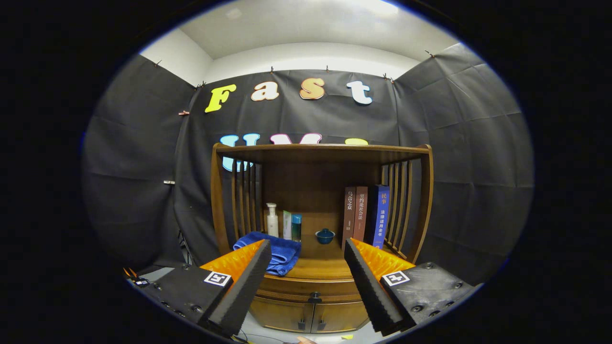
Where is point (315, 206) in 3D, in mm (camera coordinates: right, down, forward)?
(28, 139, 673)

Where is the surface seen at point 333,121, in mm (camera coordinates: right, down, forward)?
(176, -470, 1051)

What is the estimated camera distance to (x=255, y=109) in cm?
106.8

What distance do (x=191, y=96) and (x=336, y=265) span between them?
1864 millimetres

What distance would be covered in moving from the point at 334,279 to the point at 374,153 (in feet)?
1.289

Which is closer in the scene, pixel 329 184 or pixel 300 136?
pixel 329 184

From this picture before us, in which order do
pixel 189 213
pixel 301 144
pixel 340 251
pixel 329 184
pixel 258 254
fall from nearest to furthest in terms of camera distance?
1. pixel 258 254
2. pixel 301 144
3. pixel 340 251
4. pixel 329 184
5. pixel 189 213

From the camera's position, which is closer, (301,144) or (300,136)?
(301,144)

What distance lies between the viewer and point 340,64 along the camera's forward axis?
1.116 m

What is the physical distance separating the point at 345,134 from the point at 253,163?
2.326 ft

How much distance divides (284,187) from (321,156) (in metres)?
0.302

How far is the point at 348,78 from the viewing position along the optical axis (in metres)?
1.082

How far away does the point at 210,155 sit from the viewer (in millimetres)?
1026

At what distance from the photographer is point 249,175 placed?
1.810 feet

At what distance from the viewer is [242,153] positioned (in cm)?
37.7

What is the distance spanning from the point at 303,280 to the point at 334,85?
4.689 ft

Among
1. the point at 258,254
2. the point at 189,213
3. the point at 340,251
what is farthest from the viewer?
the point at 189,213

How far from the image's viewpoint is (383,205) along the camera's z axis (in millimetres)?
472

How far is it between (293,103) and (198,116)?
86.6 centimetres

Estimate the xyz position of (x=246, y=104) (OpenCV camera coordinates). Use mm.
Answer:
(-512, -691, 1067)

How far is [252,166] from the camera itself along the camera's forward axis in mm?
614

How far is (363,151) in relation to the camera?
0.345m
